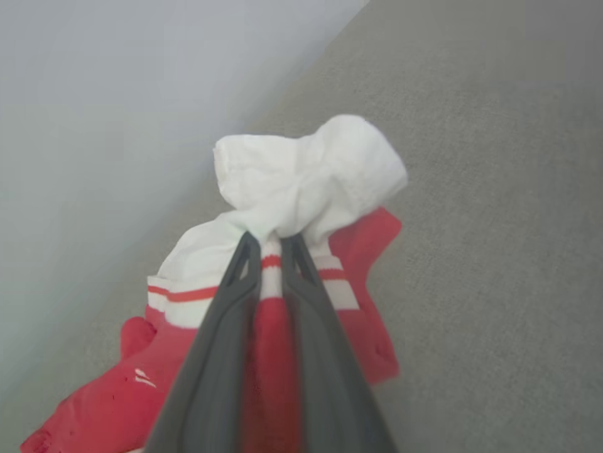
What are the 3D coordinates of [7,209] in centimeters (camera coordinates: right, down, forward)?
(-33.0, -1.8, 31.6)

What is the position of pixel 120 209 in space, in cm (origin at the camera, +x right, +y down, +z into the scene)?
(-25.6, -2.3, 41.7)

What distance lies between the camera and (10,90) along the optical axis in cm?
27.1

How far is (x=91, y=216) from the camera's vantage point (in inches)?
15.39

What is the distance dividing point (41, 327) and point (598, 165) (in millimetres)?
673

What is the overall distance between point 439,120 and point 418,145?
4.2cm

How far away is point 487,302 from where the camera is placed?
22.6 cm

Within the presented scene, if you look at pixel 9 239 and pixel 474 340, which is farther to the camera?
pixel 9 239

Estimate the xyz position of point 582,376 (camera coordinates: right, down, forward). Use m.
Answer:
(0.174, 0.093, 0.195)

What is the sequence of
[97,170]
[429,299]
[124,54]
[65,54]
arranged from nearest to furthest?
[429,299]
[65,54]
[124,54]
[97,170]

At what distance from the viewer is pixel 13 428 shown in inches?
9.92

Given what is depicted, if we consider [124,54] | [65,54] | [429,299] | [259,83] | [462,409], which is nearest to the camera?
[462,409]

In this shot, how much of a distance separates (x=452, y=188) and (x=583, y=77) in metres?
0.214

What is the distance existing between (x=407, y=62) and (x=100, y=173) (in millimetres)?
422

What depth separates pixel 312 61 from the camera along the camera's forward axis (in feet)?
1.788

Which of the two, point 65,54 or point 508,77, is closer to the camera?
point 65,54

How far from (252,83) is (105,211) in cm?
28.8

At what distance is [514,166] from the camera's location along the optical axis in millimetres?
280

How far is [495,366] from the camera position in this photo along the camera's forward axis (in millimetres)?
205

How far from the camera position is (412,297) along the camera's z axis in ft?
0.777

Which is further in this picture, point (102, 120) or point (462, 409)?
point (102, 120)

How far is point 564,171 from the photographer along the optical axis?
0.883 ft

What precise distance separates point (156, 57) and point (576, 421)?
1.632 feet
